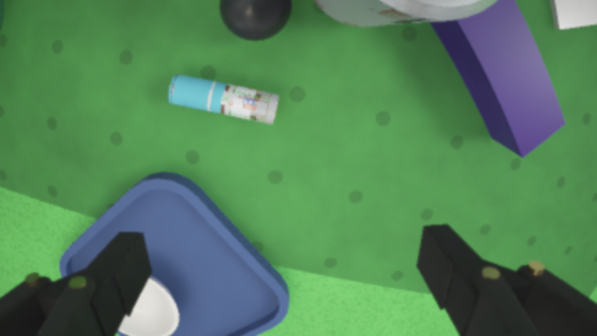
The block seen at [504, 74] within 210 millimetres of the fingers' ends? yep
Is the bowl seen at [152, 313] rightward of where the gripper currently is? nope
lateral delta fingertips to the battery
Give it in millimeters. left 34 millimetres
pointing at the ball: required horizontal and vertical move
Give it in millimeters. left 14 millimetres; up 81 millimetres
